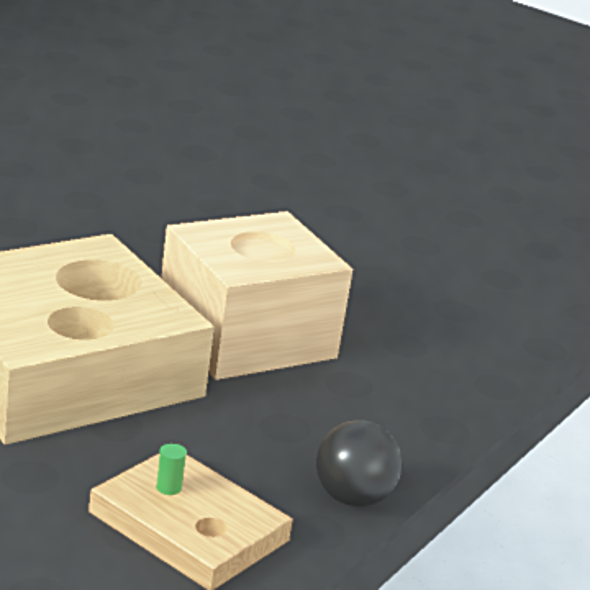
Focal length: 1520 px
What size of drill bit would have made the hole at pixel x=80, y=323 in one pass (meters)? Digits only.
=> 0.032
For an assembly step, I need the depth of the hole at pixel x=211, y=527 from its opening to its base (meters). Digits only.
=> 0.007
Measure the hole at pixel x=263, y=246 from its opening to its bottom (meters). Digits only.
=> 0.005
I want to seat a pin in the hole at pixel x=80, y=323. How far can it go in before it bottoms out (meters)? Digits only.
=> 0.016
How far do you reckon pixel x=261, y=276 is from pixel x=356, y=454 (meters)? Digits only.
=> 0.132
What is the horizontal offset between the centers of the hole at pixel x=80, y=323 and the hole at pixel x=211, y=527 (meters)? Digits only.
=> 0.133
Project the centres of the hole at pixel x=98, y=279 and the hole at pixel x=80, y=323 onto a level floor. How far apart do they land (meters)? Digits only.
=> 0.046
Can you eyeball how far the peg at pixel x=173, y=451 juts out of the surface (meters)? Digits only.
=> 0.020
